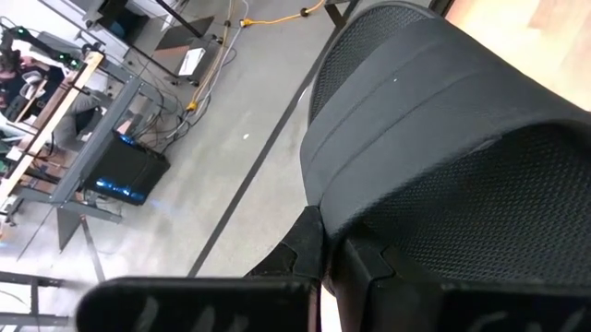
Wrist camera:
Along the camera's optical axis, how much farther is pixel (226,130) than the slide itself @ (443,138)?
around 2.32 metres

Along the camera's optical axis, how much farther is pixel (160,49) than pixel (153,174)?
around 1.23 metres

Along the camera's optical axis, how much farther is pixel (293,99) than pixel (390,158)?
around 1.98 metres

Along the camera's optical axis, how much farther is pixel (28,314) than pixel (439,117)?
around 2.36 metres

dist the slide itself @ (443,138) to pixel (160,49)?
around 4.51 metres

